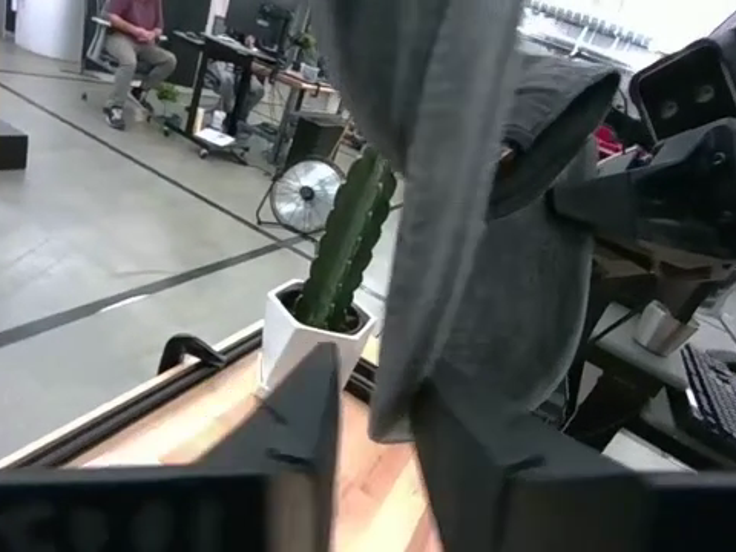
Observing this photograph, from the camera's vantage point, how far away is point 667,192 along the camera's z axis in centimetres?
23.7

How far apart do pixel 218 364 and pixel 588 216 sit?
1.797 feet

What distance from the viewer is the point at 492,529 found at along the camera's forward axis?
0.215 ft

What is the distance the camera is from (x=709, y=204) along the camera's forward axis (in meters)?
0.23

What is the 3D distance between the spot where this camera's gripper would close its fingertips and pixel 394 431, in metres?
0.01

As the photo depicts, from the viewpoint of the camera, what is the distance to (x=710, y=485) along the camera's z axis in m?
0.04

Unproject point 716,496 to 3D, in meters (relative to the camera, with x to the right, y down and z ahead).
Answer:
(0.026, 0.016, 0.038)

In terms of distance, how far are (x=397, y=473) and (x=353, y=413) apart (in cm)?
11.3

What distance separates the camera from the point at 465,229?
9.5cm

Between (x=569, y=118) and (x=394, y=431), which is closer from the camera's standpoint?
(x=394, y=431)

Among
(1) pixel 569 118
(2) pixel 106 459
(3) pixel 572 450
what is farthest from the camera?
(2) pixel 106 459

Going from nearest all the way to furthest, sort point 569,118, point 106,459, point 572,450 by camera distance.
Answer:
point 572,450 < point 569,118 < point 106,459

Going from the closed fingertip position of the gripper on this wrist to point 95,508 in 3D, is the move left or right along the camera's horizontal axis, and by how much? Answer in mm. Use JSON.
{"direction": "left", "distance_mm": 22}

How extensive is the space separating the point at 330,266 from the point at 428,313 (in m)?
0.53

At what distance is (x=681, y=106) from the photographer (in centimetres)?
27.5

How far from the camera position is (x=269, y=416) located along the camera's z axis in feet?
0.23

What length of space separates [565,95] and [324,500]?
0.17 metres

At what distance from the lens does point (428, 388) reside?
0.09 metres

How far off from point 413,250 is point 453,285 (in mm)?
10

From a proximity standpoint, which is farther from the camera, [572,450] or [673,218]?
[673,218]

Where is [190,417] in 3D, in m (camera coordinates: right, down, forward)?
(-0.218, 0.175, 0.594)

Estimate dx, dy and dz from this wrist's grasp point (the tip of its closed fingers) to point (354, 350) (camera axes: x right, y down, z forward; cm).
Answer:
(-2.0, 7.2, 50.3)

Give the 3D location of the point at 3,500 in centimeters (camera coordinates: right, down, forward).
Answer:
(-2.6, 1.6, 3.4)

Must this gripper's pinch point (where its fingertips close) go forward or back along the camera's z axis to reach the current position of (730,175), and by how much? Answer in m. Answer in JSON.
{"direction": "forward", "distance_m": 0.121}

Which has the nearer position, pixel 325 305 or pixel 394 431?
pixel 394 431

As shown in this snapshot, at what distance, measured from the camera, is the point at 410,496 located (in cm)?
62.1

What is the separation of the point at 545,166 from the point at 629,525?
0.552ft
